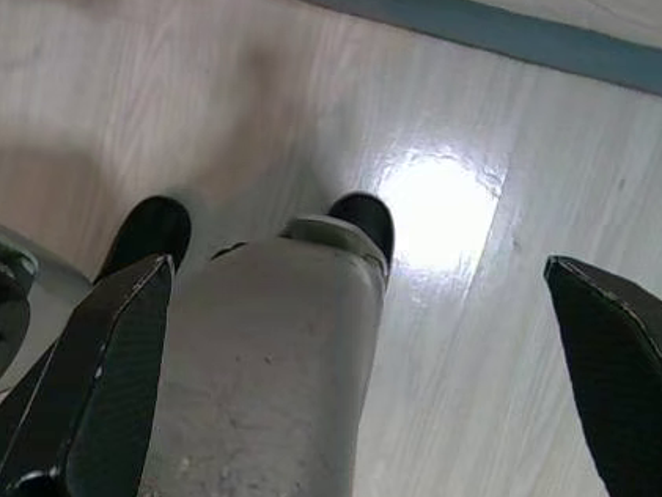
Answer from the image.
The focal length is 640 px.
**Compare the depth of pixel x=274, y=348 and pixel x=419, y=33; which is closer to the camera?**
pixel x=274, y=348

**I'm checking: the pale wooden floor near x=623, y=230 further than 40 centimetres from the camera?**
yes

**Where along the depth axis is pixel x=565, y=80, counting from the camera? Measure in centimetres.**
58.1

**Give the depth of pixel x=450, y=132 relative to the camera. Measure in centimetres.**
59.5

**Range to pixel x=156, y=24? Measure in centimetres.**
59.4

